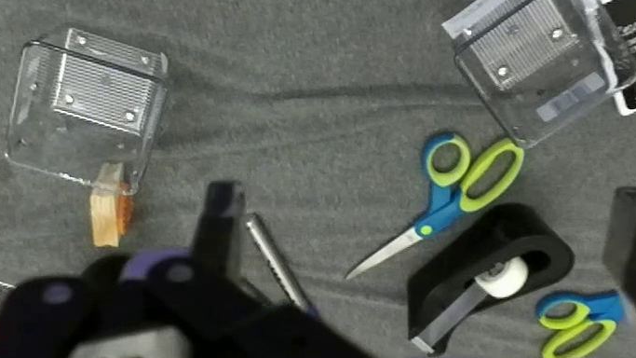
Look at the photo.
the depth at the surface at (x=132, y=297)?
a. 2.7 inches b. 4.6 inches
b
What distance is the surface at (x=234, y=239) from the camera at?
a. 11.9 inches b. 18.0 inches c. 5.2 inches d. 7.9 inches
c
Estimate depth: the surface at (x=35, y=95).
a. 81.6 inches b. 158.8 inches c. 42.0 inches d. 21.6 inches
d
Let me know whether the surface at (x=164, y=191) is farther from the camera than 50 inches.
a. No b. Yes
a
